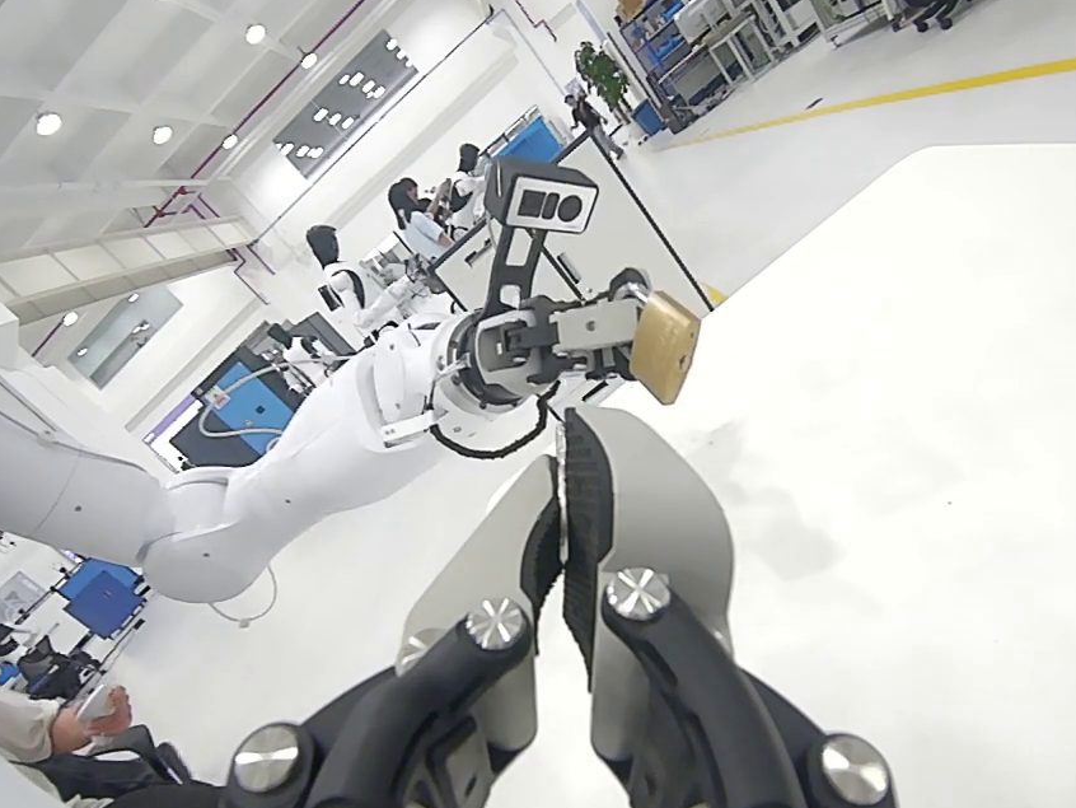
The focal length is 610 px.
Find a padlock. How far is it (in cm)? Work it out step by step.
Location: (663, 342)
Endpoints: (651, 393), (676, 300)
Size in pixels = √((676 - 651)² + (393 - 300)²) = 96 px
Actual size ≈ 5.0 cm
Depth = focal length × actual size / size in pixels = 610 × 5.0 / 96 = 31.8 cm
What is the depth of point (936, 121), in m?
2.53
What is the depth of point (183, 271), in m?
6.03
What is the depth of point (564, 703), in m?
0.38
